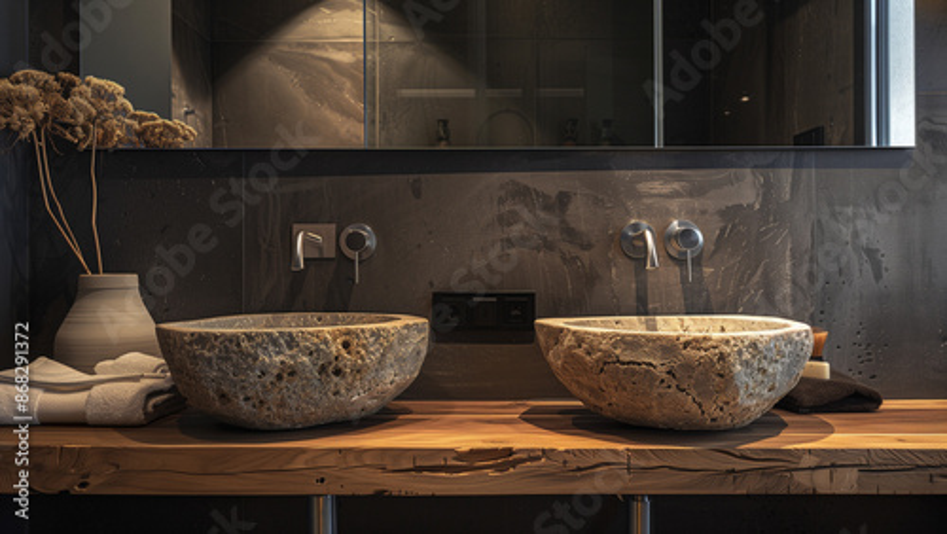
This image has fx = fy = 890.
What size is the stone vessel sink @ (294, 364) along its longest edge, in feet? 1.2 feet
For a two-finger grasp, how wide is the ceramic vase, in feet? 0.6 feet
What is the depth value of the white towel @ (131, 364), in feet? 4.9 feet
For this image, determine the depth of the folded towel @ (830, 396). (in feet) 4.8 feet
